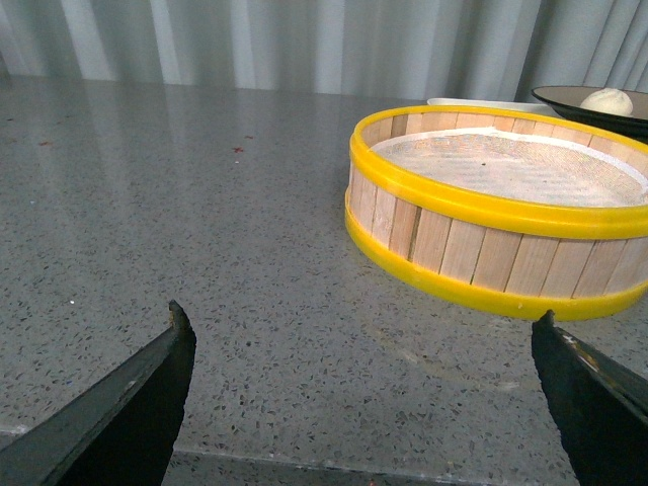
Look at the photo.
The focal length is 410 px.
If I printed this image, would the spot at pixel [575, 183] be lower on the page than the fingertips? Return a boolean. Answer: false
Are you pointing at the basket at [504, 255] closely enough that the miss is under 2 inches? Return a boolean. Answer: false
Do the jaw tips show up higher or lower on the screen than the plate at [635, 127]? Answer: lower
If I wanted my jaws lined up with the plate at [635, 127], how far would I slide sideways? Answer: right by 10 inches
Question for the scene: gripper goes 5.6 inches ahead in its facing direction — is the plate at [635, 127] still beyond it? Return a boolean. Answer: true
